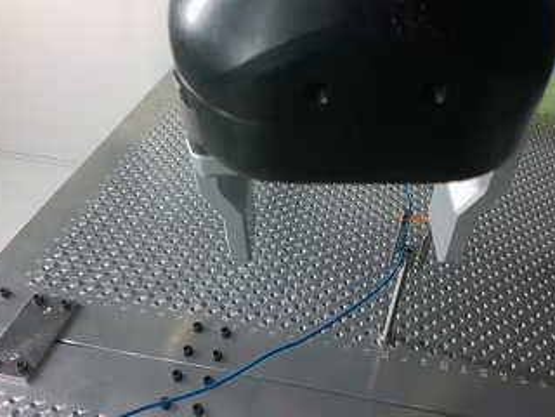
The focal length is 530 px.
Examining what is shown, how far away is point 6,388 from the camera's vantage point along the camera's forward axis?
19.28 inches

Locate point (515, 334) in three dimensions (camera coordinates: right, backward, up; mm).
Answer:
(262, -565, -138)

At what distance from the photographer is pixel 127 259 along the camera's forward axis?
2.070 ft

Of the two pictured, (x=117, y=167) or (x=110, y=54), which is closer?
(x=117, y=167)

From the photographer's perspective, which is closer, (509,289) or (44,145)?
(509,289)

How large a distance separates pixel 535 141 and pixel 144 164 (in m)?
0.667

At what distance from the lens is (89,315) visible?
22.14 inches

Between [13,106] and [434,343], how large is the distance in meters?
1.775

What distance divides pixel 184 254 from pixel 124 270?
0.071 metres

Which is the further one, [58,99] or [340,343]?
[58,99]

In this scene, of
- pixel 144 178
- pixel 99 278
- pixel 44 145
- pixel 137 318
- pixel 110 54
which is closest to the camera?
pixel 137 318

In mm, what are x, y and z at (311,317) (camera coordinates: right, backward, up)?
(37, -572, -119)

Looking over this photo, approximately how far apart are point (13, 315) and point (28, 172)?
1554 millimetres

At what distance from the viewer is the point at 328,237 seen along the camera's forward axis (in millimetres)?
682

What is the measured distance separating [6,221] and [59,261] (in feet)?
4.223

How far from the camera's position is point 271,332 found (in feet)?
1.816

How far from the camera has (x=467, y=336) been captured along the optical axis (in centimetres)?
55.9

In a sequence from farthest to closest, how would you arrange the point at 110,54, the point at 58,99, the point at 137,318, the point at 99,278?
the point at 58,99 > the point at 110,54 > the point at 99,278 > the point at 137,318

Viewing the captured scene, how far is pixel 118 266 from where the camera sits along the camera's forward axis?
0.621m

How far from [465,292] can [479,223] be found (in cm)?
14.7

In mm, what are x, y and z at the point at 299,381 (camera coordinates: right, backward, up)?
(21, -506, -168)

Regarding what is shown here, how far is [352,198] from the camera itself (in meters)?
0.753

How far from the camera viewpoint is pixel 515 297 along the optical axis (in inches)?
23.98
